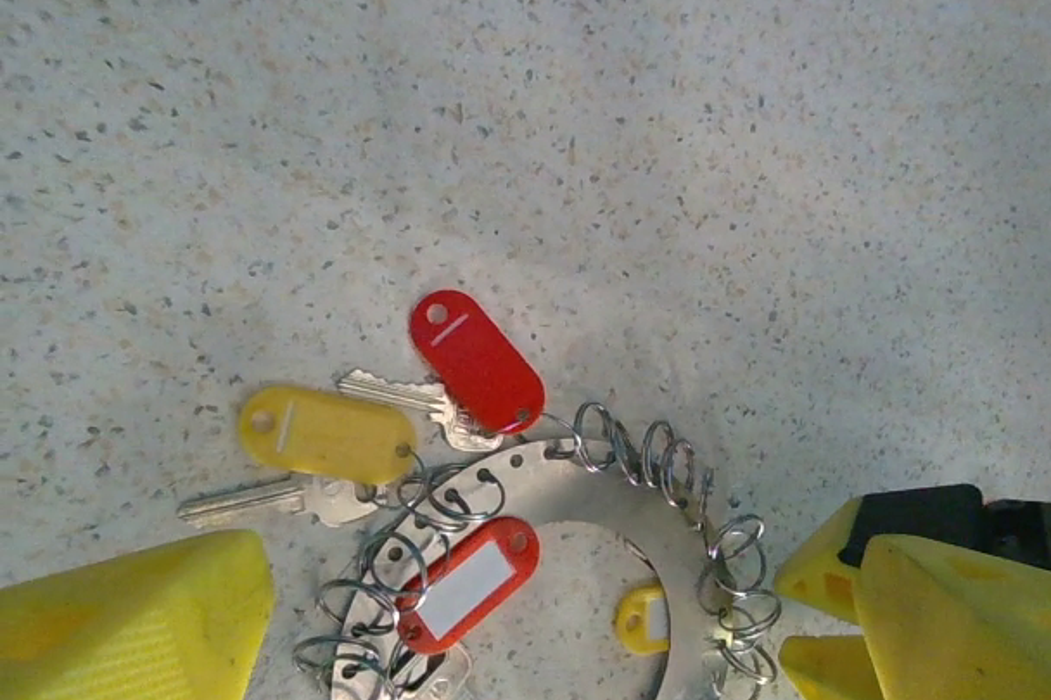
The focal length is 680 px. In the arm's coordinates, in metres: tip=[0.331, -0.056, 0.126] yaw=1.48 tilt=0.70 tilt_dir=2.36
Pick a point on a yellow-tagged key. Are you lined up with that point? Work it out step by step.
Yellow-tagged key: pixel (298, 429)
Spot straight below the gripper: (378, 456)
Offset right in the picture ~ -0.022 m
Offset up in the picture ~ 0.009 m
Picture right, in the arm's axes = (cos(yaw), sin(yaw)) = (cos(1.48), sin(1.48)) = (0.091, 0.996)
Picture up, in the arm's axes = (-sin(yaw), cos(yaw)) = (-0.996, 0.091)
Move = offset right * picture right + offset up * picture up = -0.022 * (0.091, 0.996) + 0.009 * (-0.996, 0.091) = (-0.011, -0.021) m
New position = tip + move = (0.331, -0.056) + (-0.011, -0.021) = (0.320, -0.077) m
Length of the move = sqrt((-0.011)**2 + (-0.021)**2) = 0.024 m
Lined up (within 0.02 m)? 0.024 >= 0.02, so no
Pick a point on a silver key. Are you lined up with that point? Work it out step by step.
Silver key: pixel (427, 398)
Spot straight below the gripper: (378, 456)
Offset right in the picture ~ 0.016 m
Offset up in the picture ~ 0.016 m
Picture right, in the arm's axes = (cos(yaw), sin(yaw)) = (cos(1.48), sin(1.48)) = (0.091, 0.996)
Picture up, in the arm's axes = (-sin(yaw), cos(yaw)) = (-0.996, 0.091)
Move = offset right * picture right + offset up * picture up = 0.016 * (0.091, 0.996) + 0.016 * (-0.996, 0.091) = (-0.014, 0.017) m
New position = tip + move = (0.331, -0.056) + (-0.014, 0.017) = (0.317, -0.039) m
Length of the move = sqrt((-0.014)**2 + 0.017**2) = 0.022 m
Lined up (within 0.02 m)? 0.022 >= 0.02, so no
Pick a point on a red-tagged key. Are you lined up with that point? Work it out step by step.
Red-tagged key: pixel (486, 374)
Spot straight below the gripper: (378, 456)
Offset right in the picture ~ 0.031 m
Offset up in the picture ~ 0.024 m
Picture right, in the arm's axes = (cos(yaw), sin(yaw)) = (cos(1.48), sin(1.48)) = (0.091, 0.996)
Picture up, in the arm's axes = (-sin(yaw), cos(yaw)) = (-0.996, 0.091)
Move = offset right * picture right + offset up * picture up = 0.031 * (0.091, 0.996) + 0.024 * (-0.996, 0.091) = (-0.021, 0.033) m
New position = tip + move = (0.331, -0.056) + (-0.021, 0.033) = (0.310, -0.023) m
Length of the move = sqrt((-0.021)**2 + 0.033**2) = 0.039 m
Lined up (within 0.02 m)? 0.039 >= 0.02, so no
